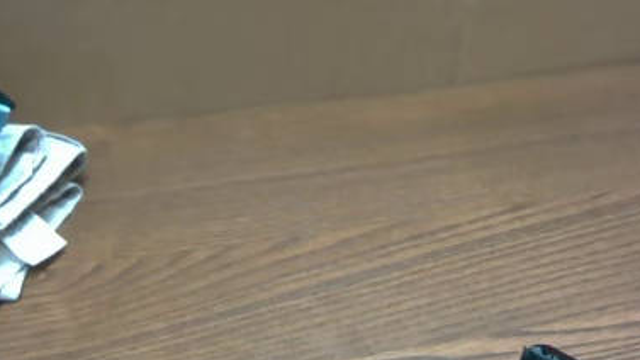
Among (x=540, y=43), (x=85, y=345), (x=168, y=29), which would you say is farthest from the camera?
(x=540, y=43)

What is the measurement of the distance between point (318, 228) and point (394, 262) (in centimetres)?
6.6

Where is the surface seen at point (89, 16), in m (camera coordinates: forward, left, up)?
(0.514, 0.226, 0.160)

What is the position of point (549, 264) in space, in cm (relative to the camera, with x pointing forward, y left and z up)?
(39.2, -15.3, -5.7)

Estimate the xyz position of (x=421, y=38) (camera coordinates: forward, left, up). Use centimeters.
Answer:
(63.5, -11.3, 16.0)

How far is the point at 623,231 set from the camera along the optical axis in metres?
0.427

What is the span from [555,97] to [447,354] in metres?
0.417

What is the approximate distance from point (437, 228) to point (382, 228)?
0.132ft

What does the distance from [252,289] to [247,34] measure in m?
0.309

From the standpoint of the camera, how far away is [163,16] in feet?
1.761

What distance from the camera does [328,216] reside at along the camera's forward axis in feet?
1.436

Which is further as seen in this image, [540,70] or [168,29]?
[540,70]

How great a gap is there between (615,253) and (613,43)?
1.366 feet

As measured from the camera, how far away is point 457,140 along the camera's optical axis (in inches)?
21.66

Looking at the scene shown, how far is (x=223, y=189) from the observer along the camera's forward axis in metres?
0.468

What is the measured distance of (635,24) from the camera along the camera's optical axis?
713 mm

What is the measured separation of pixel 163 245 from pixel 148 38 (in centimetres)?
24.8

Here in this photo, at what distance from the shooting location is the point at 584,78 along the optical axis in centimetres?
69.3

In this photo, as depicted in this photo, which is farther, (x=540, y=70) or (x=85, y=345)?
(x=540, y=70)

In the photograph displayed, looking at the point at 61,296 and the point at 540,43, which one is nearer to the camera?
the point at 61,296

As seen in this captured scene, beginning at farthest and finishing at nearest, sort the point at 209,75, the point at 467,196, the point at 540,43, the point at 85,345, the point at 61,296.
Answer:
the point at 540,43
the point at 209,75
the point at 467,196
the point at 61,296
the point at 85,345

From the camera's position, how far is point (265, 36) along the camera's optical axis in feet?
1.902

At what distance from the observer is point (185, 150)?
1.737 ft
